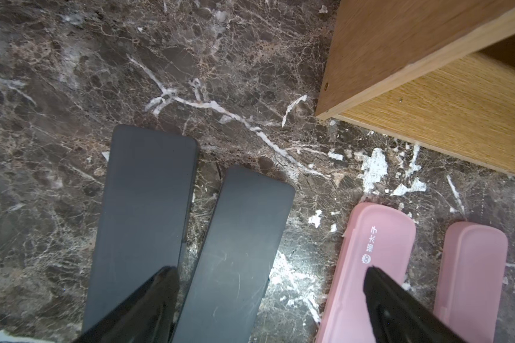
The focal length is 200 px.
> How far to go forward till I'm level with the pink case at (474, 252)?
102 mm
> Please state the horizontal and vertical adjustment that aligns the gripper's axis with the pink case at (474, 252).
240 mm to the right, 103 mm down
